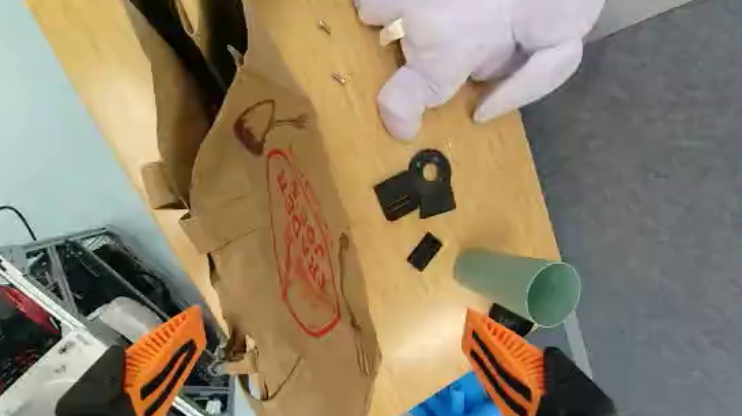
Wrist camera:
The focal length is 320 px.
Find the true width of the green cup. No need to be exact.
approximately 76 mm
Determine whether the bag or the lilac plush toy is closer to the camera.
the bag
Length of the straight line joining the lilac plush toy and the green cup? No need to be exact.
approximately 339 mm
What's the camera's distance to the green cup? No need to be exact.
approximately 418 mm
